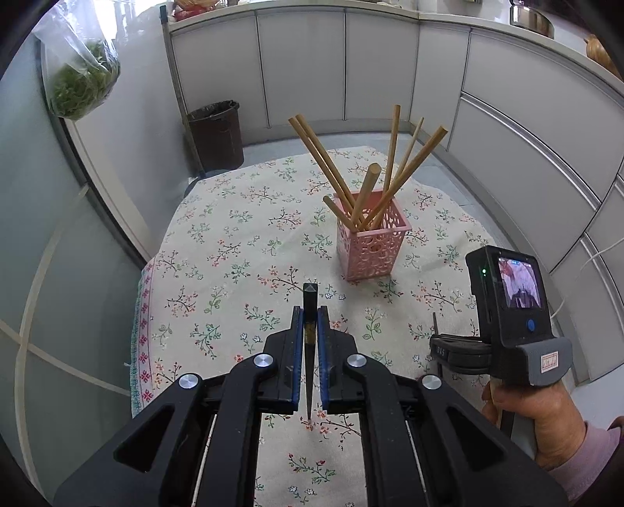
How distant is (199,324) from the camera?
0.295m

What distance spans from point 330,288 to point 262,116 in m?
1.076

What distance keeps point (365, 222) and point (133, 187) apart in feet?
2.041

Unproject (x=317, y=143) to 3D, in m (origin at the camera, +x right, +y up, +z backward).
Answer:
(0.007, 0.129, -0.257)

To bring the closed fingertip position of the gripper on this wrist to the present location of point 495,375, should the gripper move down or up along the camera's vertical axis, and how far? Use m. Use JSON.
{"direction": "down", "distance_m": 0.047}

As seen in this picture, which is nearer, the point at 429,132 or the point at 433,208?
the point at 433,208

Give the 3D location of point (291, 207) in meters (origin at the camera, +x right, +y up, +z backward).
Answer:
(-0.036, 0.085, -0.421)

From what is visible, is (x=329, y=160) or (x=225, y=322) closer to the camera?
(x=329, y=160)

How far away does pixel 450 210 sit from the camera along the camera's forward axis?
1.375 feet

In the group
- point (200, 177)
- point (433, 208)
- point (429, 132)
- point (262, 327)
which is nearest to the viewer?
point (262, 327)

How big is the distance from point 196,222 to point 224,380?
0.410m

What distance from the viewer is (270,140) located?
1175 millimetres

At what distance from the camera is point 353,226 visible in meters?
0.241

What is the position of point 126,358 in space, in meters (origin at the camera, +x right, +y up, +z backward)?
(-0.290, -0.162, -0.267)

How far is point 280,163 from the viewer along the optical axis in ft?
1.678

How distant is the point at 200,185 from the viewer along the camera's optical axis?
1.670 ft

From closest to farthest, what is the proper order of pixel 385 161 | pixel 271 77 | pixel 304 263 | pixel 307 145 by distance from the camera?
pixel 307 145
pixel 304 263
pixel 385 161
pixel 271 77

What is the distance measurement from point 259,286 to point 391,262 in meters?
0.186

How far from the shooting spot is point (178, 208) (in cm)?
49.0

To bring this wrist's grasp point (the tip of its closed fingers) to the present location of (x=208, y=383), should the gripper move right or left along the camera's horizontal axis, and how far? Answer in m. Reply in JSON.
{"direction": "left", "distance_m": 0.035}

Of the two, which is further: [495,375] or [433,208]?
[433,208]

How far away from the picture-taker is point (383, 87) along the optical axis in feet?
3.300

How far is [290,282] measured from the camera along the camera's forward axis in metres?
0.334

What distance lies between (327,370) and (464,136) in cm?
111.9

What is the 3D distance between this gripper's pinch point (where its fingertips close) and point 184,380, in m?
0.080

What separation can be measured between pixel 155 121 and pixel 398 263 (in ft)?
2.931

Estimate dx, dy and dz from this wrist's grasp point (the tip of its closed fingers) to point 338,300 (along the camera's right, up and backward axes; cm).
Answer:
(3.6, -2.5, -18.5)
